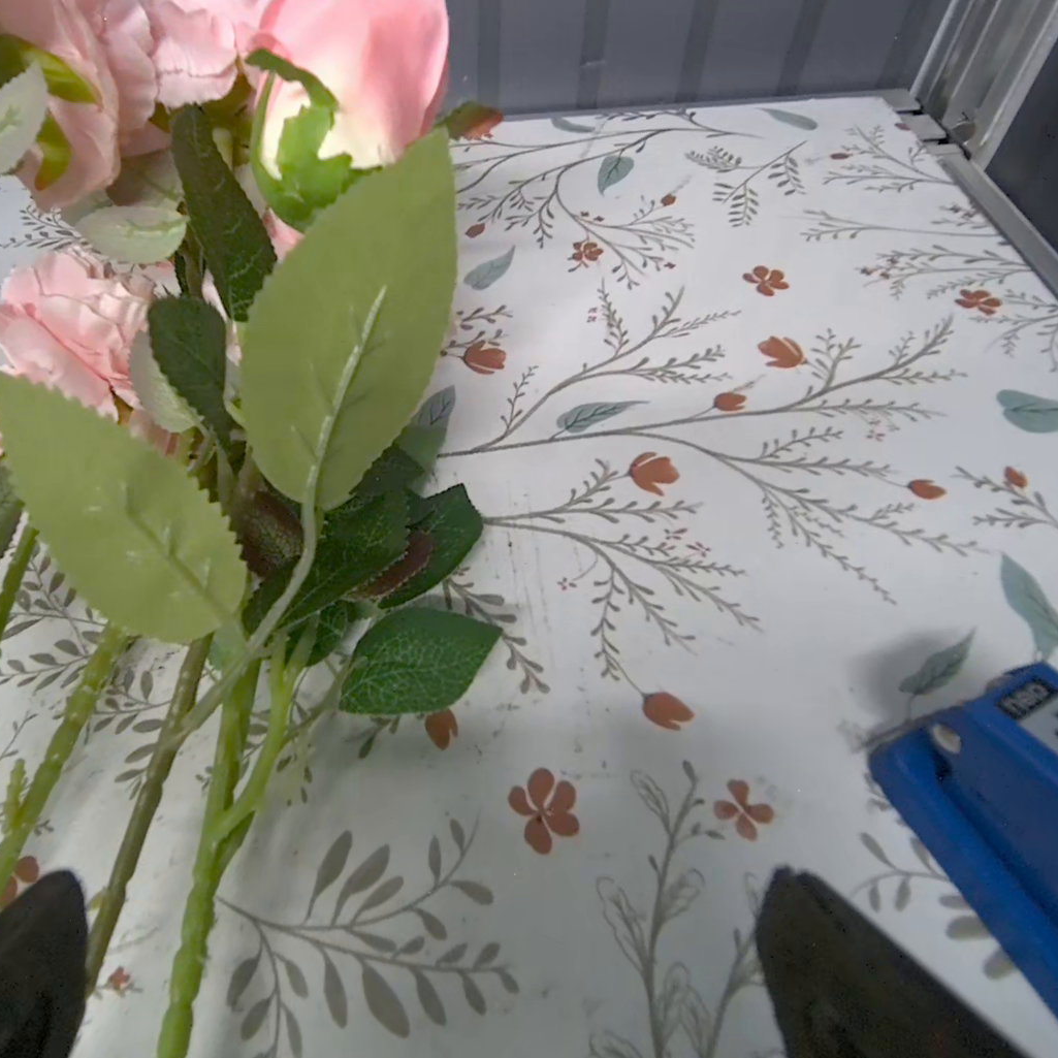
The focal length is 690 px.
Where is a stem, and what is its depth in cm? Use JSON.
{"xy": [199, 912], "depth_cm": 14.6}
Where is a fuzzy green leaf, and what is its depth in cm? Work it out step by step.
Pixel: (419, 654)
Endpoints: (355, 661), (483, 661)
Size in the image = 483 - 355 = 128 px
Actual size ~ 3.1 cm
Distance from the camera = focal length * actual size / size in the image = 690 * 3.1 / 128 = 16.7 cm
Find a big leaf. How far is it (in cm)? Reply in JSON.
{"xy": [130, 525], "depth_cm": 12.9}
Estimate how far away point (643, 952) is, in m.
0.147
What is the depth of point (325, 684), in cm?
18.4
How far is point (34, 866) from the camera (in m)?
0.163
